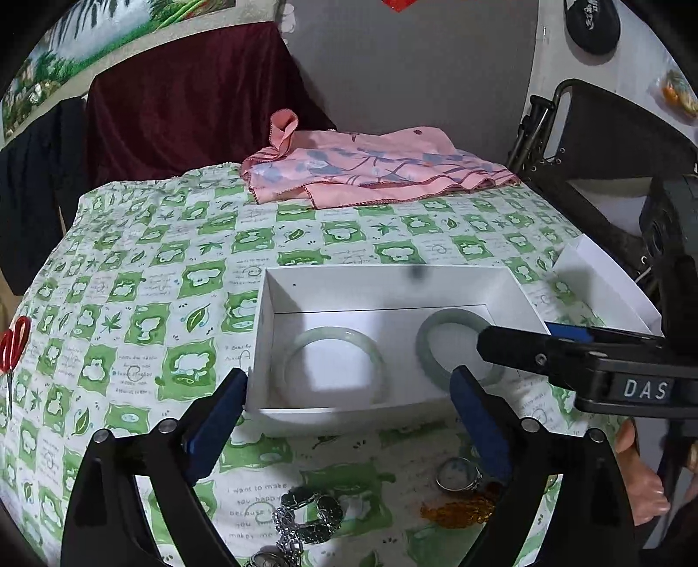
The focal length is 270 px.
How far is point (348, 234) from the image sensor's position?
0.893 feet

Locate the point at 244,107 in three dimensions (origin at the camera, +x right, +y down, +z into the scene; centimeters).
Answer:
(-18.3, -32.7, 34.9)

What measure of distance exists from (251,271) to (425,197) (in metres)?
0.256

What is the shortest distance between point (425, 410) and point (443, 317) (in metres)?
0.087

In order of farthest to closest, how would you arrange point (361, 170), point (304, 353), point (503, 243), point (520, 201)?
point (520, 201) → point (361, 170) → point (503, 243) → point (304, 353)

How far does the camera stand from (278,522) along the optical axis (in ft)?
0.319

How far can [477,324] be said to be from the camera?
7.50 inches

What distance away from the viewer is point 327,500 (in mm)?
108

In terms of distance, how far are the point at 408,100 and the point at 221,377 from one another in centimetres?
74.6

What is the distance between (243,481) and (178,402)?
66 mm

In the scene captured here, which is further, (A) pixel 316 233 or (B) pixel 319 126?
(B) pixel 319 126

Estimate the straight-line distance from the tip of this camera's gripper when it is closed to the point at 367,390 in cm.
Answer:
3.6

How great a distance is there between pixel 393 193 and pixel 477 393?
0.994 ft

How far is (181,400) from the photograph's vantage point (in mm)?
137

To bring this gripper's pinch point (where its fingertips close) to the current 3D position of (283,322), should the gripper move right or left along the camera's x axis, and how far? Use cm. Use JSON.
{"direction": "left", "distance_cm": 4.7}

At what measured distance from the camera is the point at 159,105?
0.968 ft

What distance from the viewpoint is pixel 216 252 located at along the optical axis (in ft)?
0.781

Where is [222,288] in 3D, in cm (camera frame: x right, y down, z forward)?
(-10.7, -0.8, 20.7)

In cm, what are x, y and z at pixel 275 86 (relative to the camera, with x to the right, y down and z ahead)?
(-12.7, -35.8, 33.9)

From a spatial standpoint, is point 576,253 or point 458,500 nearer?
point 458,500

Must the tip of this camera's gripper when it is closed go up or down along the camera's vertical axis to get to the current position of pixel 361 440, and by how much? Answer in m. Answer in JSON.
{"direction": "down", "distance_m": 0.045}

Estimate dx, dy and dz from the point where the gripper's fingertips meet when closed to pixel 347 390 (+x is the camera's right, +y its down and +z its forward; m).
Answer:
(-0.001, 0.022, 0.026)

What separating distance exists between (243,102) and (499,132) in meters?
0.754

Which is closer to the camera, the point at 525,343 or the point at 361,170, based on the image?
the point at 525,343

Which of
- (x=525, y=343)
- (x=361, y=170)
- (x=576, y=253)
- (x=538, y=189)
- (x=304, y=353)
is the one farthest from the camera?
(x=538, y=189)

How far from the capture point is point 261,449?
0.126 meters

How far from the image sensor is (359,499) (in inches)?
4.38
